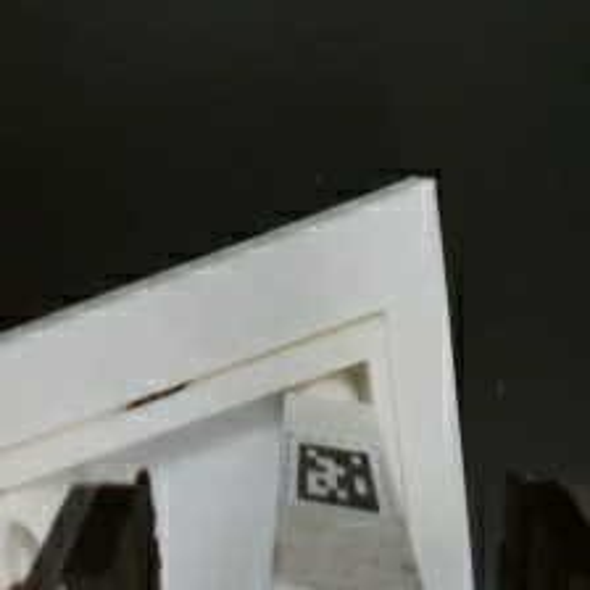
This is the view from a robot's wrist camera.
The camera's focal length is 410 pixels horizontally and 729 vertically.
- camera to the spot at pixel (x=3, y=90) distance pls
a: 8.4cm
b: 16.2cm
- b
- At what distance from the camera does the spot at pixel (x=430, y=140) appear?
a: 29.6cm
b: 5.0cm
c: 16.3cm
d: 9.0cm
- c
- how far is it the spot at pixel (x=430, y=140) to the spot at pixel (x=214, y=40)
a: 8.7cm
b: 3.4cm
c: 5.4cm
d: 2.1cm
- a
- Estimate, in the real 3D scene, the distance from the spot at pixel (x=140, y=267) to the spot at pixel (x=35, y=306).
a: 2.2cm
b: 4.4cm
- b
